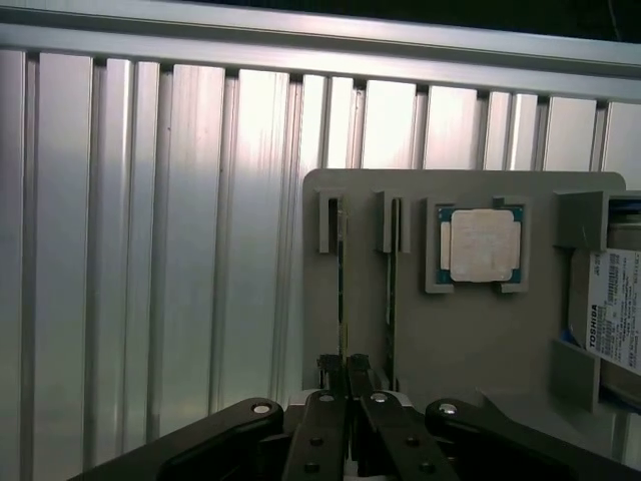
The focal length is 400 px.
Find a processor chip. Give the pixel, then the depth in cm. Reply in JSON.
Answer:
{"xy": [481, 247], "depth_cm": 23.4}

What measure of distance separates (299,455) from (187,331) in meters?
0.191

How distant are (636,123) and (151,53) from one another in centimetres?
31.4

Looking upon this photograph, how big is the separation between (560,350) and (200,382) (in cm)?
22.9

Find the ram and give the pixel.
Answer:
(342, 287)

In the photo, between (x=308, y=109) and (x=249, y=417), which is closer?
(x=249, y=417)

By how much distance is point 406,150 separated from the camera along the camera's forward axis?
25.0 centimetres

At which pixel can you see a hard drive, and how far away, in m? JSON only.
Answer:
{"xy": [616, 317], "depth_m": 0.208}

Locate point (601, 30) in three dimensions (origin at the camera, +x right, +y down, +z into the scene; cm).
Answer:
(88.0, -67.1, 121.8)

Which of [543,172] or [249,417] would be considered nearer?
[249,417]

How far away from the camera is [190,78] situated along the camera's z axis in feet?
0.794

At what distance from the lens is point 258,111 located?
245mm

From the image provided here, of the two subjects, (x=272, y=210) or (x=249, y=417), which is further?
(x=272, y=210)

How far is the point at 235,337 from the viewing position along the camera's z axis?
0.828 feet

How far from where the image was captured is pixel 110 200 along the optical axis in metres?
0.244

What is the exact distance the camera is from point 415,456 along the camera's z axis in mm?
78

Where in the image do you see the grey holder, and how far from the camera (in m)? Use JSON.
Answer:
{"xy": [470, 342], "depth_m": 0.251}

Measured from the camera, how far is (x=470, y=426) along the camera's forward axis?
3.66 inches

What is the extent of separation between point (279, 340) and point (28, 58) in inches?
9.15

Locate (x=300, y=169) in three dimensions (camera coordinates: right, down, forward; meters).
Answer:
(-0.012, -0.048, 0.248)

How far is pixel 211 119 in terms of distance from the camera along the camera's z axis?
244mm
